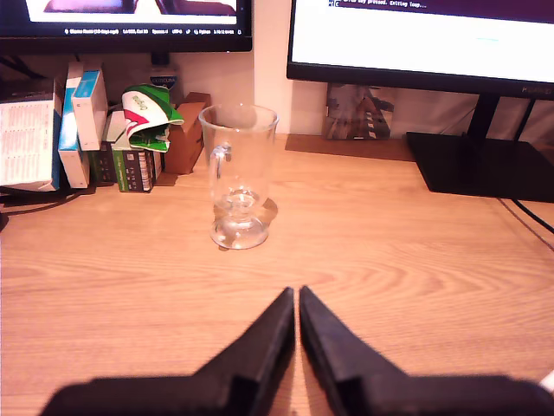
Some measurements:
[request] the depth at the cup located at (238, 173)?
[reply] 302 millimetres.
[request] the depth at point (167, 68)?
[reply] 529 millimetres.
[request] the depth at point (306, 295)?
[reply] 123 millimetres.
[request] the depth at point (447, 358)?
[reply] 264 millimetres.
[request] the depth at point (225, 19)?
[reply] 456 millimetres.
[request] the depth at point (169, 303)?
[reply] 285 millimetres.
